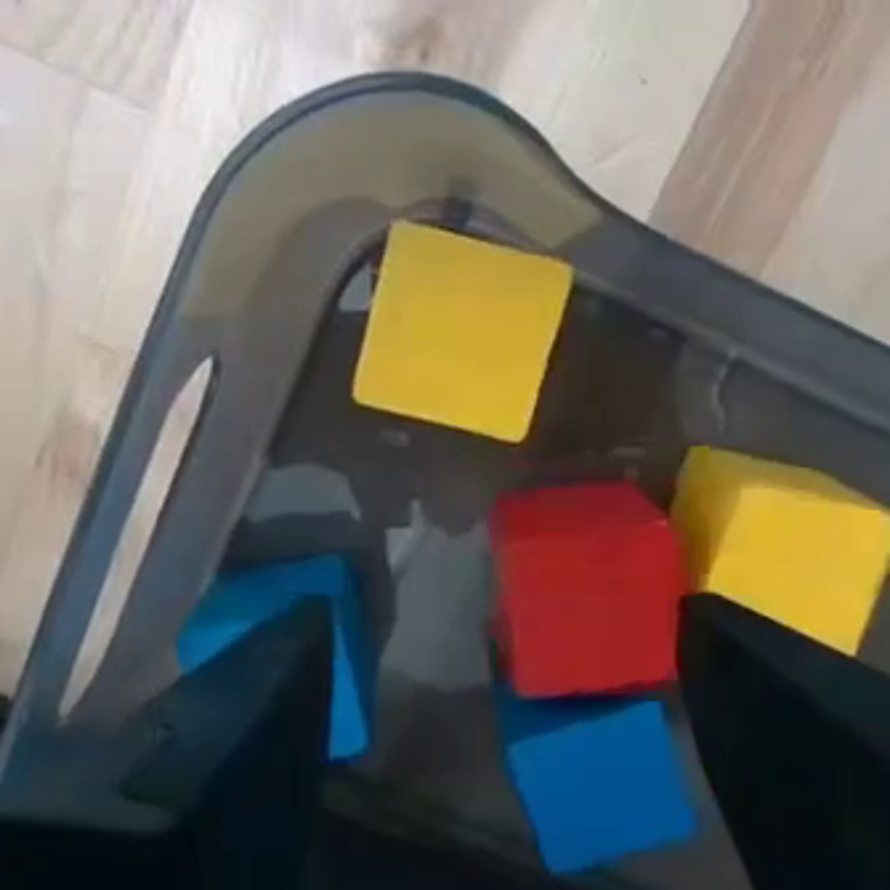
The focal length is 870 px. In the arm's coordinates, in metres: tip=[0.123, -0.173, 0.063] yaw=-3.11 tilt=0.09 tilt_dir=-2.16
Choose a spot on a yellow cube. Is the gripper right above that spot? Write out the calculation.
Yellow cube: at (466, 325)
Where the gripper would land: (450, 480)
Gap right in the image: about -0.001 m
Gap up in the image: about 0.035 m
Image right, in the arm's axes = (cos(yaw), sin(yaw)) = (cos(-3.11), sin(-3.11)) = (-1.000, -0.032)
Image up, in the arm's axes = (-sin(yaw), cos(yaw)) = (0.032, -1.000)
Move = gap right * image right + gap up * image up = -0.001 * (-1.000, -0.032) + 0.035 * (0.032, -1.000) = (0.002, -0.035) m
Target = tip + move = (0.123, -0.173) + (0.002, -0.035) = (0.125, -0.208) m
Length of the move = sqrt(0.002^2 + (-0.035)^2) = 0.035 m
Lined up (within 0.02 m)? 0.035 >= 0.02, so no
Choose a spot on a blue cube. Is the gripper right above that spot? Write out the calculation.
Blue cube: at (596, 779)
Where the gripper would land: (450, 480)
Gap right in the image: about 0.025 m
Gap up in the image: about -0.046 m
Image right, in the arm's axes = (cos(yaw), sin(yaw)) = (cos(-3.11), sin(-3.11)) = (-1.000, -0.032)
Image up, in the arm's axes = (-sin(yaw), cos(yaw)) = (0.032, -1.000)
Move = gap right * image right + gap up * image up = 0.025 * (-1.000, -0.032) + (-0.046) * (0.032, -1.000) = (-0.026, 0.045) m
Target = tip + move = (0.123, -0.173) + (-0.026, 0.045) = (0.097, -0.128) m
Length of the move = sqrt((-0.026)^2 + 0.045^2) = 0.052 m
Lined up (within 0.02 m)? 0.052 >= 0.02, so no
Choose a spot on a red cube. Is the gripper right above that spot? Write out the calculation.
Red cube: at (585, 585)
Where the gripper would land: (450, 480)
Gap right in the image: about 0.020 m
Gap up in the image: about -0.008 m
Image right, in the arm's axes = (cos(yaw), sin(yaw)) = (cos(-3.11), sin(-3.11)) = (-1.000, -0.032)
Image up, in the arm's axes = (-sin(yaw), cos(yaw)) = (0.032, -1.000)
Move = gap right * image right + gap up * image up = 0.020 * (-1.000, -0.032) + (-0.008) * (0.032, -1.000) = (-0.020, 0.007) m
Target = tip + move = (0.123, -0.173) + (-0.020, 0.007) = (0.103, -0.166) m
Length of the move = sqrt((-0.020)^2 + 0.007^2) = 0.021 m
Lined up (within 0.02 m)? 0.021 >= 0.02, so no
